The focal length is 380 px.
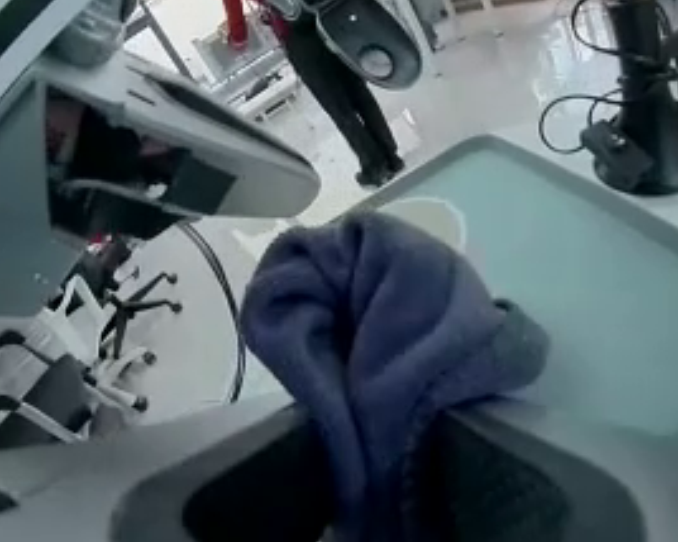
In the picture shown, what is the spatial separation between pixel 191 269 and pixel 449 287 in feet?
7.482

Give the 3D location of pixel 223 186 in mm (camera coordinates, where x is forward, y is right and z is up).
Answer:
(140, -44, 31)

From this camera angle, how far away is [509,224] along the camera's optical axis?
283mm

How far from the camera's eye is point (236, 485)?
72mm

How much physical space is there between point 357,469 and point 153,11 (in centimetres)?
480.7

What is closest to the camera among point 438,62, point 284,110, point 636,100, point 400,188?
point 636,100

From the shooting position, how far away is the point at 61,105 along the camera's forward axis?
9.2 centimetres

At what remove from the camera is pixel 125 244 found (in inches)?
74.55

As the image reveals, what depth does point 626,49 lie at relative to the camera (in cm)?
18.5

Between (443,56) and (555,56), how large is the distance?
1.088 metres

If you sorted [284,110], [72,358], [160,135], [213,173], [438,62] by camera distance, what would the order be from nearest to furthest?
[160,135] < [213,173] < [72,358] < [438,62] < [284,110]

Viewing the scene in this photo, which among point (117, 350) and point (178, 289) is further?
point (178, 289)

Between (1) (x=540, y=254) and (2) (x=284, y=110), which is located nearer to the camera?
(1) (x=540, y=254)

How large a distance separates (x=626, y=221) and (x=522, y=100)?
1888mm

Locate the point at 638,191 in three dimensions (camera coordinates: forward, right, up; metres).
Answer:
(0.222, 0.214, 0.049)

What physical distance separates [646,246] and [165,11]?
4754 mm

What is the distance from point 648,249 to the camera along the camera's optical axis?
0.653 feet

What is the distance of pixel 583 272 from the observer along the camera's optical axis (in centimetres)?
21.9

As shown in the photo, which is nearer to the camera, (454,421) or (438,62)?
(454,421)

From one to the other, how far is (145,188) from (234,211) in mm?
36

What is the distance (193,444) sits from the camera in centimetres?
7.4

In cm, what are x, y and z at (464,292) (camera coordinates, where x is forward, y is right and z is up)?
(9.9, 3.3, -0.6)

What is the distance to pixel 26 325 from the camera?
1.171 metres
